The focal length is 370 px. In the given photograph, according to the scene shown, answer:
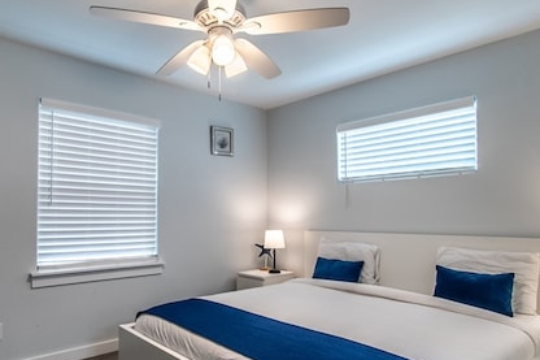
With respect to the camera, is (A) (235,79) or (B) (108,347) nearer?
(B) (108,347)

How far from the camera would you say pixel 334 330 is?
6.96 ft

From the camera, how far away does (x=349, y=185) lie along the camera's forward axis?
392cm

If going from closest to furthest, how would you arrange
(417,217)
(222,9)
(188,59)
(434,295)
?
(222,9) → (188,59) → (434,295) → (417,217)

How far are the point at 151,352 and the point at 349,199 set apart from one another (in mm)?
2469

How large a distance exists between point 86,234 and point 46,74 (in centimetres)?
137

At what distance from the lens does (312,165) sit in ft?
14.0

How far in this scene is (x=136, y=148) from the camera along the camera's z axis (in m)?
3.44

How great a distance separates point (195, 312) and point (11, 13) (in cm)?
236

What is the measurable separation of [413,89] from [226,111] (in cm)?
195

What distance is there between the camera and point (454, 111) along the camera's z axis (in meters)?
3.34

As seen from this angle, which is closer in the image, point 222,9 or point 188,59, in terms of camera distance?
point 222,9

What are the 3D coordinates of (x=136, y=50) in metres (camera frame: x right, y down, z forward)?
(-1.08, -1.04, 2.93)

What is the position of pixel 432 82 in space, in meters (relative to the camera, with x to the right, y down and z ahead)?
(1.39, -0.83, 3.46)

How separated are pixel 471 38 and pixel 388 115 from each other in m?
0.86

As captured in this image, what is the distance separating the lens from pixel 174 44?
2.87 meters

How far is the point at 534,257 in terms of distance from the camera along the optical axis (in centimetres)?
271

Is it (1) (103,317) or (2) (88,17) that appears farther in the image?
(1) (103,317)

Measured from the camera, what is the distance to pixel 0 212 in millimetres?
2565

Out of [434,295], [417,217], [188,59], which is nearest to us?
[188,59]

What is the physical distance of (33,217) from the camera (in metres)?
2.73

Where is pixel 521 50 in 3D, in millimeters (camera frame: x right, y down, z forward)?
(1836, -946, 3048)

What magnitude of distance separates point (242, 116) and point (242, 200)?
102 cm
